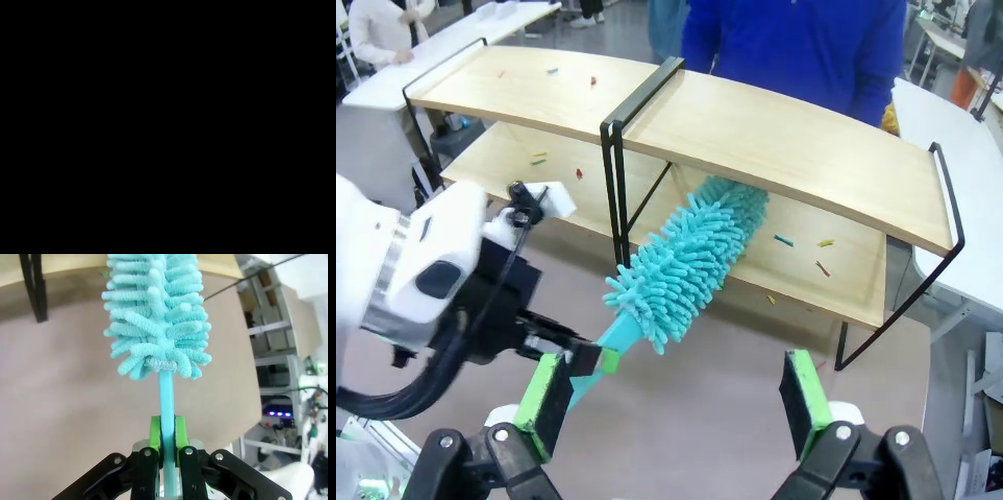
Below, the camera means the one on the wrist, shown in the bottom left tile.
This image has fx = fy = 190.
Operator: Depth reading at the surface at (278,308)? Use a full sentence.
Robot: In this image, the depth of the surface at (278,308) is roughly 248.7 cm.
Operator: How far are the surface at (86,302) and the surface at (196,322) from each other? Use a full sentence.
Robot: The actual distance between the surface at (86,302) and the surface at (196,322) is close to 31.7 cm.
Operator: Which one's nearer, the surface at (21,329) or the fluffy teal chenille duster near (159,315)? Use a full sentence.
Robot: In the depth comparison of the surface at (21,329) and the fluffy teal chenille duster near (159,315), the closer one is the fluffy teal chenille duster near (159,315).
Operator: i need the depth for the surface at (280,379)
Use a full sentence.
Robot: From the lens, the surface at (280,379) is about 178.2 cm away.
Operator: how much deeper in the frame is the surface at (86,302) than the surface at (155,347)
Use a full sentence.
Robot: The additional distance from the camera to the surface at (86,302), beyond the surface at (155,347), is 23.3 cm.
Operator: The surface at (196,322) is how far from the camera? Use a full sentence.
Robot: The estimated depth of the surface at (196,322) from the camera is 10.9 cm.
